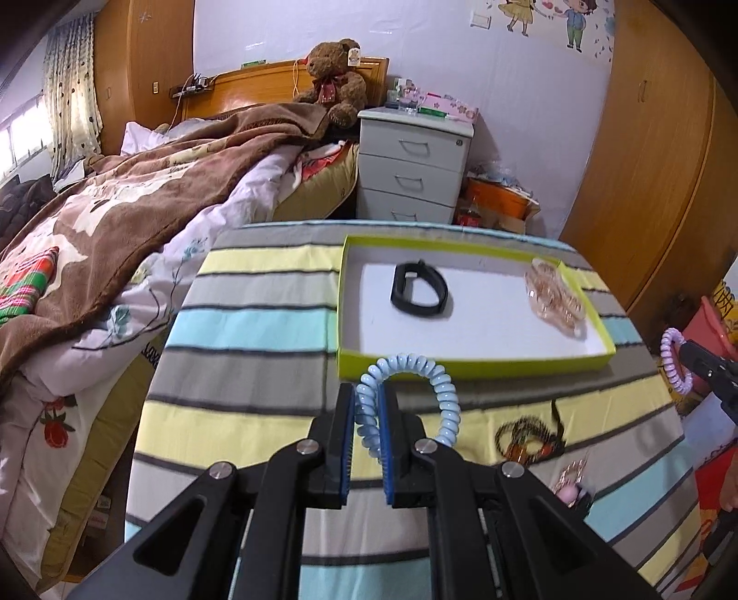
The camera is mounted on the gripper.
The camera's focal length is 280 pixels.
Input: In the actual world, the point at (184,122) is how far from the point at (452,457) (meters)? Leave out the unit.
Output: 2.054
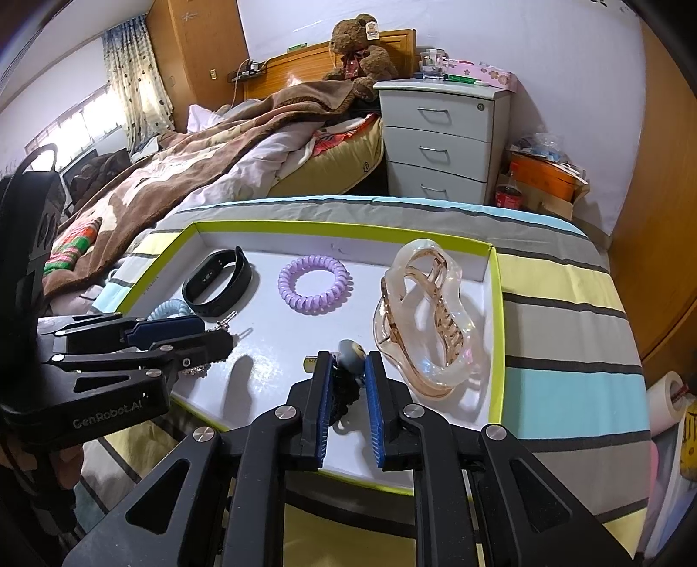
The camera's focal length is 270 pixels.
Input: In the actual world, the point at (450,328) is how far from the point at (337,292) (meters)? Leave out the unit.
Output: 0.083
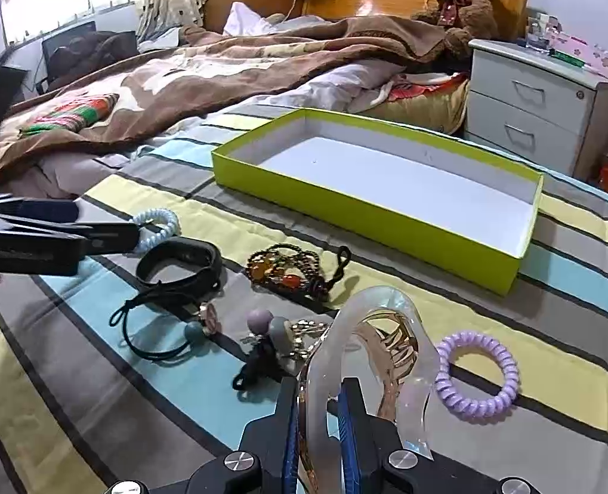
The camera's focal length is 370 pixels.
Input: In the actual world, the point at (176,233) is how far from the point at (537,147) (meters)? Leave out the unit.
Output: 0.992
